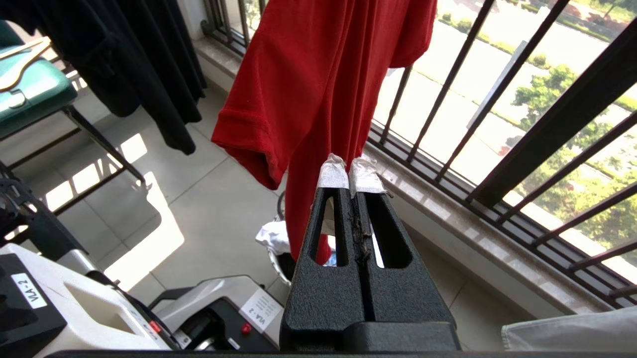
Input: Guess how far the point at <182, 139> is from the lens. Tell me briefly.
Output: In camera coordinates, the point at <182, 139> has a depth of 93.6 cm.
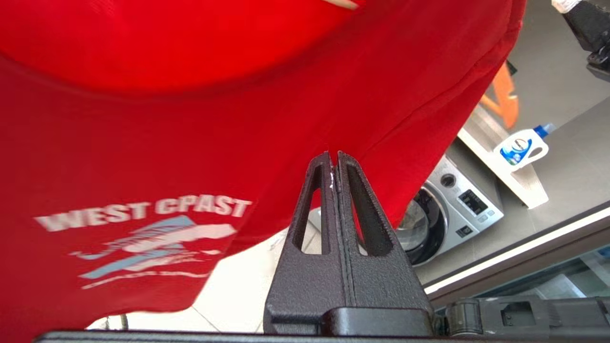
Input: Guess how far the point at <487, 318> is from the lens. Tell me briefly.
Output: In camera coordinates, the point at <487, 318> has a depth of 45.2 cm.
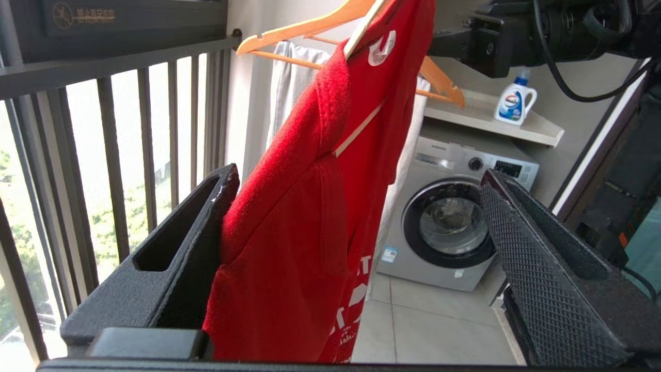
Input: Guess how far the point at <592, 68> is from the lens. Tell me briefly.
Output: In camera coordinates, the point at <592, 68> has a depth of 137.7 cm.
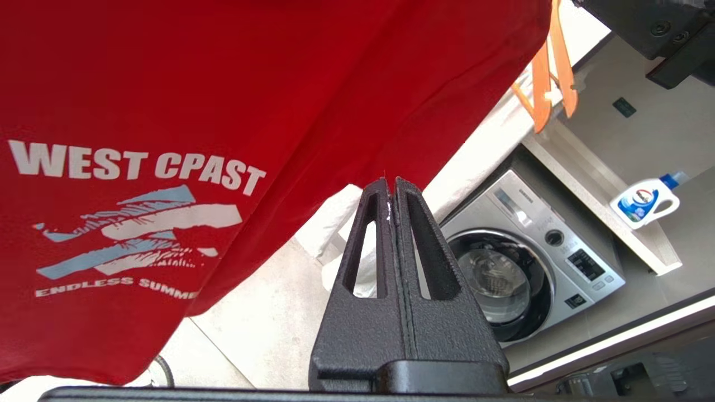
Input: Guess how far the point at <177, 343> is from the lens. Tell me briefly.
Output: In camera coordinates, the point at <177, 343> has a depth of 108.8 cm.
